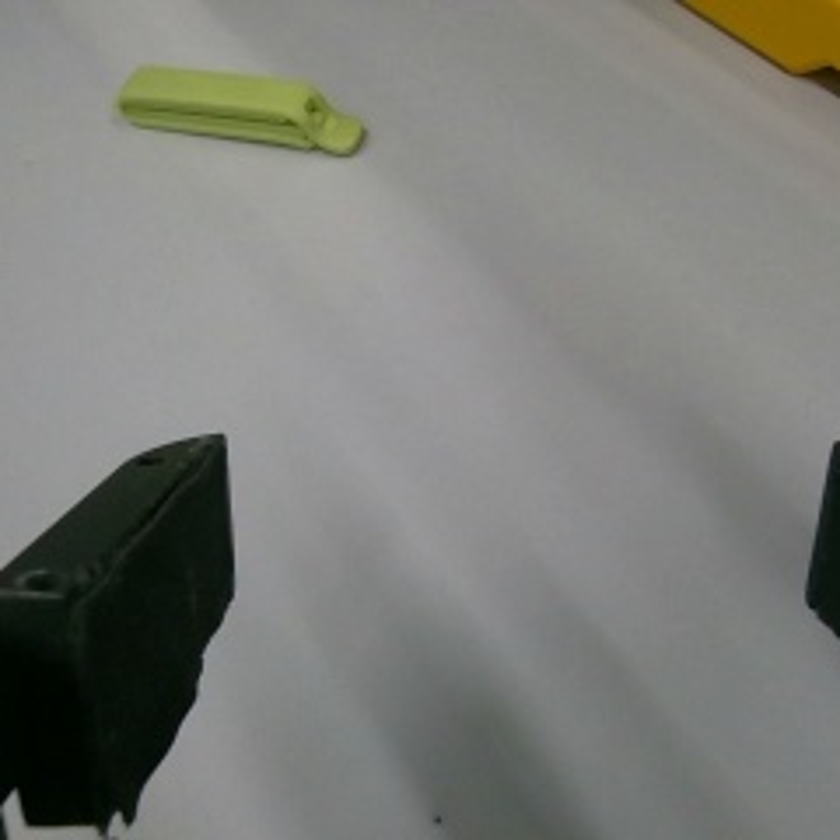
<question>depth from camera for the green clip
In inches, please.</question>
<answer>7.7</answer>
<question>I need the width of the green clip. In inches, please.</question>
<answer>0.6</answer>
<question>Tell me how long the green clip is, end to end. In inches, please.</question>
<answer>2.5</answer>
